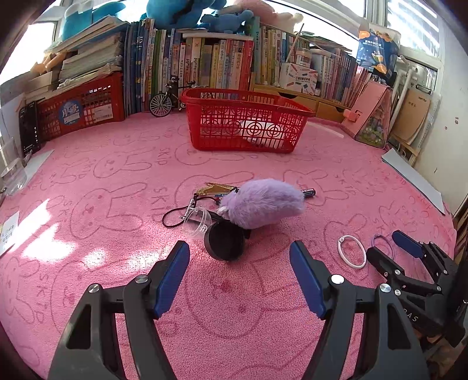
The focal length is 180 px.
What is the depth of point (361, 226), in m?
0.19
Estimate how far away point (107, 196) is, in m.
0.17
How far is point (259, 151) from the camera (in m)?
0.29
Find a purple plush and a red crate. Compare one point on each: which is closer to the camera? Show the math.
Purple plush: pixel (262, 202), depth ~ 11.3 cm
Red crate: pixel (225, 119), depth ~ 23.7 cm
Compare the depths: 11.3 < 23.7
Closer: purple plush
